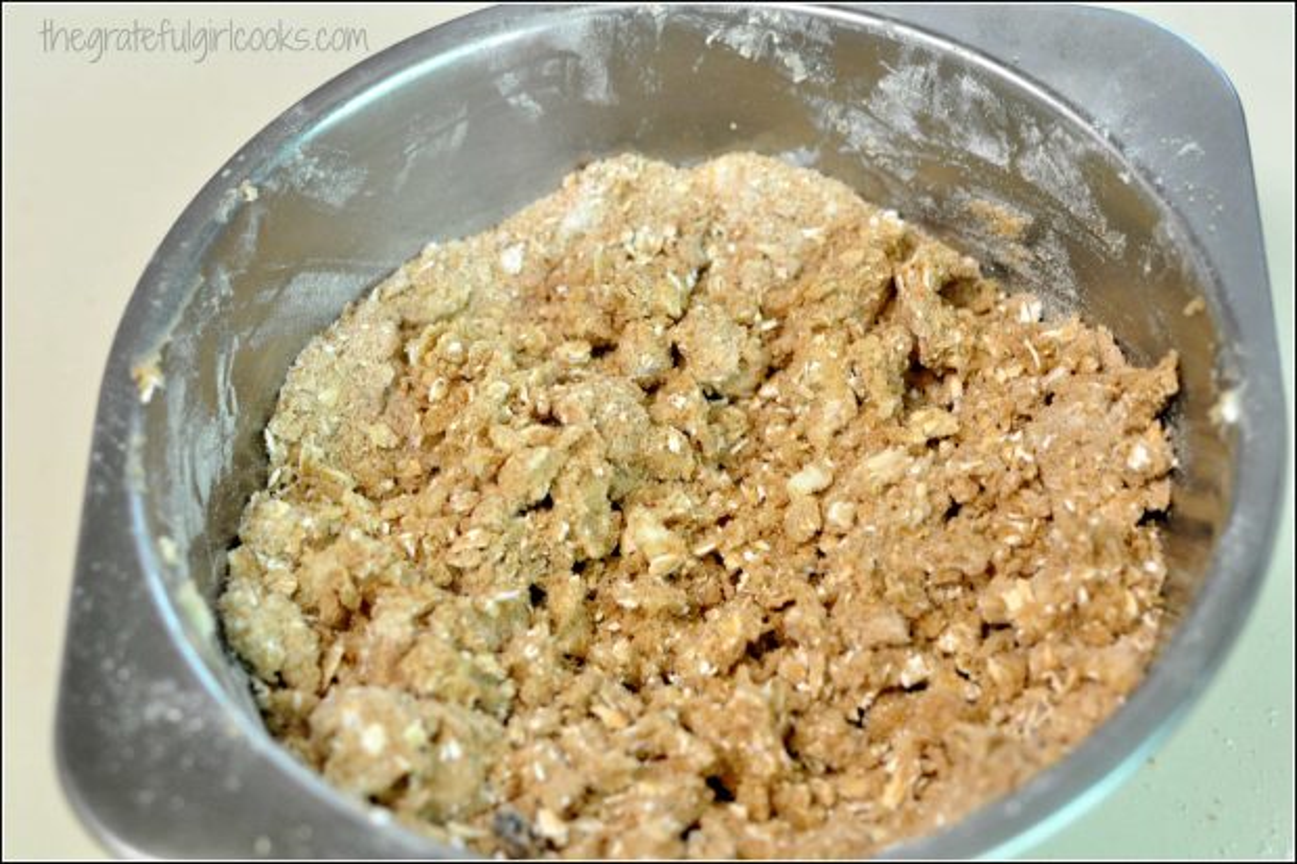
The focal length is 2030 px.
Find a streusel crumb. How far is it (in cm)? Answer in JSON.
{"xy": [697, 524], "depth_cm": 34.7}
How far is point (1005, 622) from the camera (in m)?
0.325
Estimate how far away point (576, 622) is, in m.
0.334
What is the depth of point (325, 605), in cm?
33.0
